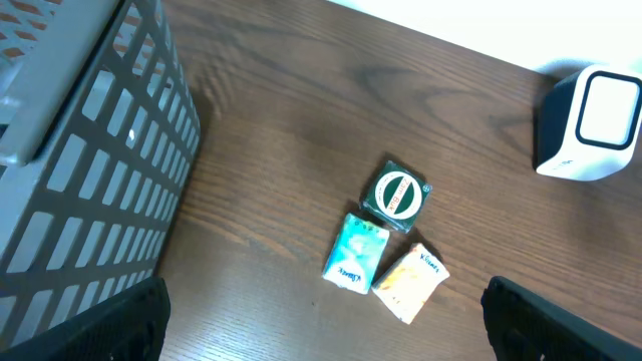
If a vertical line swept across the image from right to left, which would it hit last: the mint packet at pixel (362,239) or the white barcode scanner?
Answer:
the mint packet
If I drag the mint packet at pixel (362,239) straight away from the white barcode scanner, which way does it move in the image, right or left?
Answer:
left
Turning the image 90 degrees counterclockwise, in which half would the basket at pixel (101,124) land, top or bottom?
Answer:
bottom
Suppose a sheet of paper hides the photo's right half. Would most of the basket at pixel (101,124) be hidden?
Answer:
no
